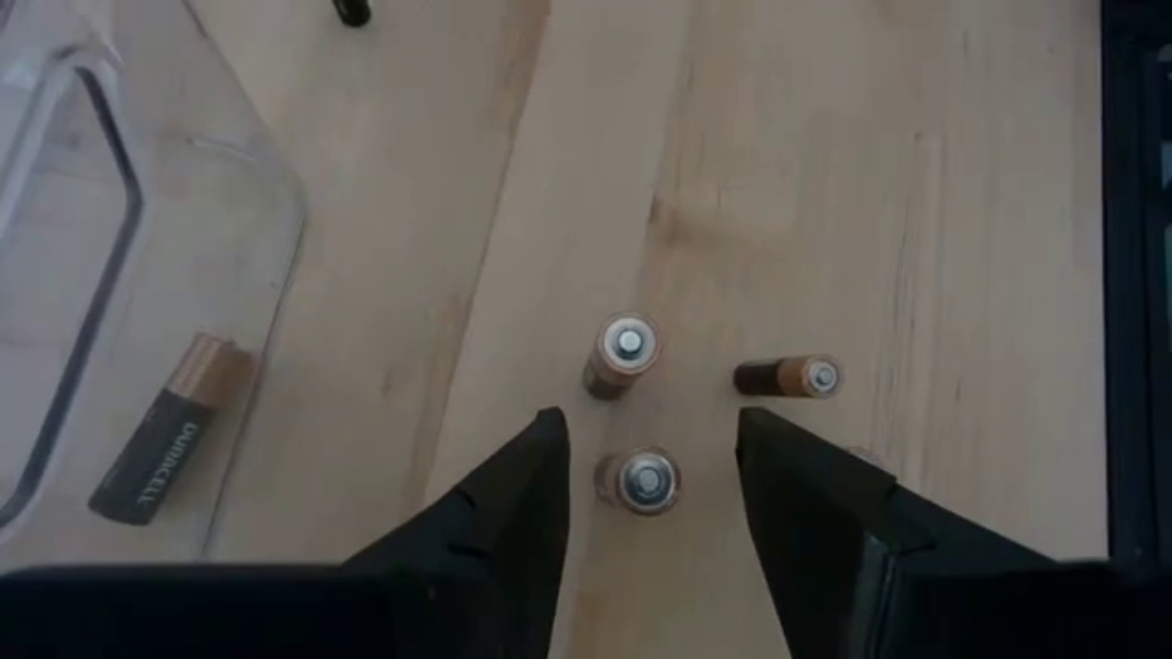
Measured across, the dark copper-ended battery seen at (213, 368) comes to 1.4 centimeters.
